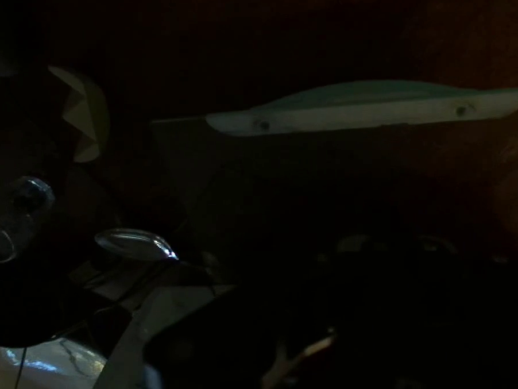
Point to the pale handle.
(372, 112)
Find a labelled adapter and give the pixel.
The camera can't see the labelled adapter from here.
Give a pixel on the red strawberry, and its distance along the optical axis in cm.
I don't see any red strawberry in this image.
